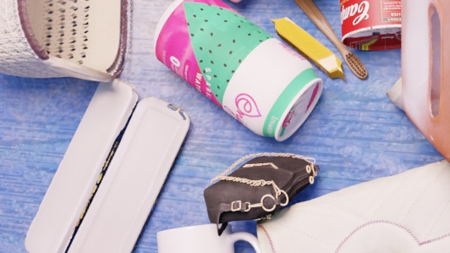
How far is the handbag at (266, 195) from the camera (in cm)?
73.1
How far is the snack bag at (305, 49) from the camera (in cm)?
79.9
